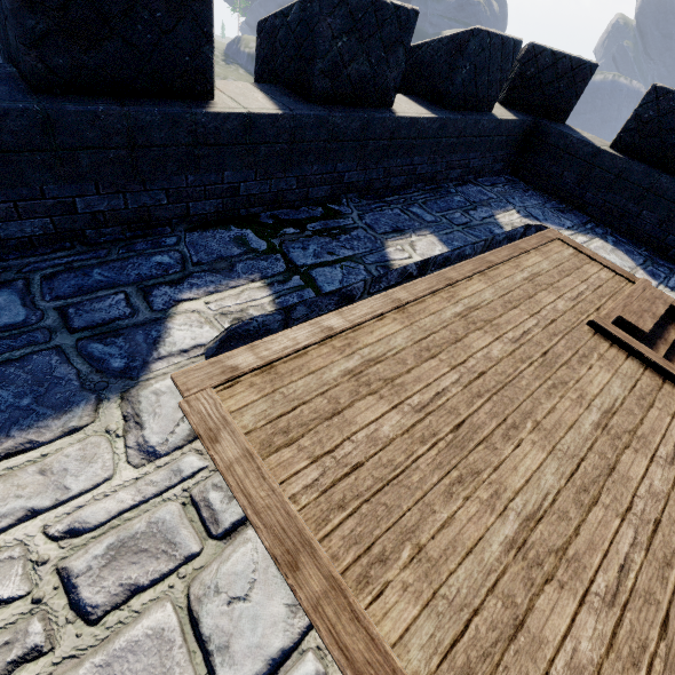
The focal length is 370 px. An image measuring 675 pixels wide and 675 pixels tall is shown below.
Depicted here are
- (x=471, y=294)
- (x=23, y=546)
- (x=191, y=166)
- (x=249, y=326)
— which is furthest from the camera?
(x=471, y=294)

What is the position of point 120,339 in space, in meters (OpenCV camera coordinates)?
(-1.51, 0.01, 2.57)

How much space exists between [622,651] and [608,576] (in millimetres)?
364

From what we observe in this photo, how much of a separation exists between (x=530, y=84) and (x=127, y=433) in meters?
8.50

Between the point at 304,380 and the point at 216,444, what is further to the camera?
the point at 304,380

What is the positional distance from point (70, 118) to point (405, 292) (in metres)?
2.99

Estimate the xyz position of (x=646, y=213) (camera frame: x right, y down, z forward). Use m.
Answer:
(5.23, -2.09, 6.17)

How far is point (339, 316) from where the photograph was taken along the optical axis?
3201 millimetres

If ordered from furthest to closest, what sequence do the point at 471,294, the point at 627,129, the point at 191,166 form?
the point at 627,129
the point at 471,294
the point at 191,166

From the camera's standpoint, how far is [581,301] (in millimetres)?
4453

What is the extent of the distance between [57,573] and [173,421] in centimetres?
85

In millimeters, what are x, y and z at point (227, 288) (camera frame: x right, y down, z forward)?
(-955, -418, 3184)

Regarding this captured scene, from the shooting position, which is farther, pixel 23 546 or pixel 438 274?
pixel 438 274

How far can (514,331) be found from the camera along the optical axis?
3.70 metres

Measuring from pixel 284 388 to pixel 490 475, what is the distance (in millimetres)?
1529

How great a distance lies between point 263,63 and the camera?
176 inches

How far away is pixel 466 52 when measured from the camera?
5.09 meters

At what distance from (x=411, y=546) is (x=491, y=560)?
48 cm

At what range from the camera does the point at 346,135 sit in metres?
4.29

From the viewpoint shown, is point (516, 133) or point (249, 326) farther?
point (516, 133)

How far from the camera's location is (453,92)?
5.41 m

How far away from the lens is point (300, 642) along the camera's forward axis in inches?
63.8

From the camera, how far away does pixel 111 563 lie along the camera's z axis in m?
1.68
